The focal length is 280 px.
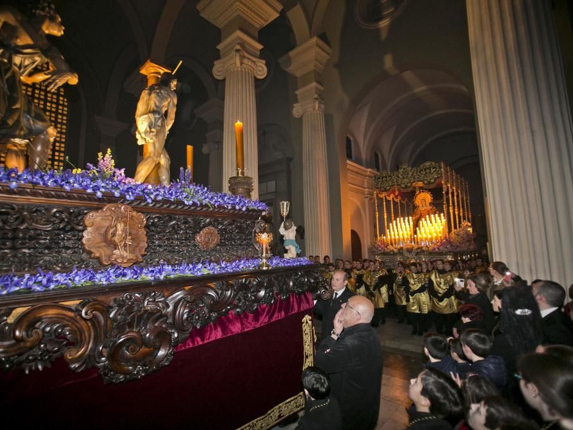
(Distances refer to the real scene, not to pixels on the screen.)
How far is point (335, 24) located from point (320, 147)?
5.25 m

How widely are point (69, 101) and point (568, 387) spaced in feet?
51.0

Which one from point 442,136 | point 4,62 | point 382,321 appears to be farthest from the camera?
point 442,136

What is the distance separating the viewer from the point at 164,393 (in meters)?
2.20

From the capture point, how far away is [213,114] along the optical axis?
13.9 m

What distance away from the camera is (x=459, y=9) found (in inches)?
343

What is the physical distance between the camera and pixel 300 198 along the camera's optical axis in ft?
40.4

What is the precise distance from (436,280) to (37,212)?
7.33 metres

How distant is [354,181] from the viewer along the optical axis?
14921 mm

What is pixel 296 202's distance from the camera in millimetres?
12406

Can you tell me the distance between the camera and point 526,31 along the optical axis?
4415 millimetres

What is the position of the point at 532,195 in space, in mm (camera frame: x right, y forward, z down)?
(3572, 4170, -290)

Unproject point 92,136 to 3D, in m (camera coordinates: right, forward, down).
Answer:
(-8.74, 11.98, -3.53)

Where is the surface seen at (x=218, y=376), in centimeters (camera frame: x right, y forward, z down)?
(-65, 258, 153)

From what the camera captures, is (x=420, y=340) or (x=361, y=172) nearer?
(x=420, y=340)

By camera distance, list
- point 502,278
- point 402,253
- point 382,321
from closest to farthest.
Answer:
point 502,278, point 382,321, point 402,253

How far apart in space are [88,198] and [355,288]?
724cm

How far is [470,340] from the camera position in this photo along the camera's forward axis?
246 centimetres

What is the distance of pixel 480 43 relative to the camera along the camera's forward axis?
15.9ft

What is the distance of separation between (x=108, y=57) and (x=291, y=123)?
28.0 feet

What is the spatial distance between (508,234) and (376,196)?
1115 cm

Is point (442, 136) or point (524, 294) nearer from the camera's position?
point (524, 294)

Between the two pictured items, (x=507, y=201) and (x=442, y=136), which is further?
(x=442, y=136)
